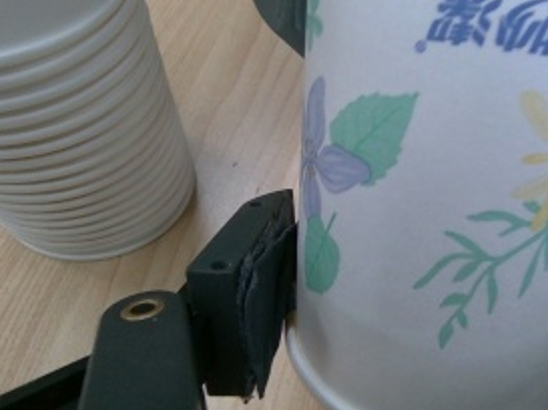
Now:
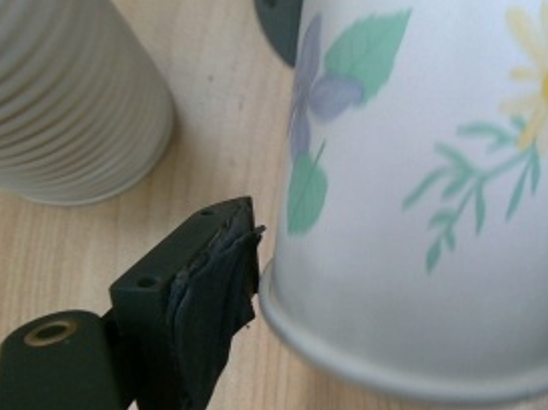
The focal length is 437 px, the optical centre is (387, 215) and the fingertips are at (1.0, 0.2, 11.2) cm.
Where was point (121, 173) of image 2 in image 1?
[130, 232]
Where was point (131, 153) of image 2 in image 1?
[145, 213]
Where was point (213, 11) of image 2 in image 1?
[250, 110]
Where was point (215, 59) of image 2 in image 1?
[243, 149]
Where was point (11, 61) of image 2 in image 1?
[66, 85]
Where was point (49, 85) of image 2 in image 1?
[90, 120]
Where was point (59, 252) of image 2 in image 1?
[42, 305]
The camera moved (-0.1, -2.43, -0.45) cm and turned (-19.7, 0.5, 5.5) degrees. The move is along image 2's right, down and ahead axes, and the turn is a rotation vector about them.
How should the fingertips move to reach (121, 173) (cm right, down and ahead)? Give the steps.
In image 1: (130, 232)
Lens distortion: small
With the camera's turn undone = (130, 232) rotated by (19.7, -0.5, -5.5) degrees = (111, 104)
Shift in y = 104 − 173 = -69 px
Pixels from centre = 104 − 215 = -111 px
Depth = (focal length × move down − pixels from centre × move ahead) ÷ shift = (437 × (-2.43) − (-111) × (-0.45)) ÷ (-69) = (-1061.91 − 49.95) ÷ (-69) = -1111.86 ÷ (-69) = 16.1 cm
Right of the camera = (x − centre x) × depth ÷ focal length = (121 − 387) × 16.1 ÷ 437 = -9.8 cm
Down from the camera = (y − centre y) × depth ÷ focal length = (173 − 215) × 16.1 ÷ 437 = -1.5 cm
Offset = (right, down, depth) − fingertips = (-9.8, -1.5, 16.1) − (1.0, 0.2, 11.2) = (-10.8, -1.7, 4.9) cm
If I closed now, would that point be between the fingertips? no
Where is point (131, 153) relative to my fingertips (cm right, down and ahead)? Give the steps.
In image 1: (145, 213)
Lens distortion: small
With the camera's turn undone = (145, 213) rotated by (19.7, -0.5, -5.5) degrees = (120, 82)
Shift in y = 82 − 153 = -71 px
Pixels from centre = 82 − 215 = -133 px
Depth = (focal length × move down − pixels from centre × move ahead) ÷ shift = (437 × (-2.43) − (-133) × (-0.45)) ÷ (-71) = (-1061.91 − 59.85) ÷ (-71) = -1121.76 ÷ (-71) = 15.8 cm
Right of the camera = (x − centre x) × depth ÷ focal length = (131 − 387) × 15.8 ÷ 437 = -9.3 cm
Down from the camera = (y − centre y) × depth ÷ focal length = (153 − 215) × 15.8 ÷ 437 = -2.2 cm
Offset = (right, down, depth) − fingertips = (-9.3, -2.2, 15.8) − (1.0, 0.2, 11.2) = (-10.3, -2.4, 4.6) cm
If I closed now, would that point be between the fingertips? no
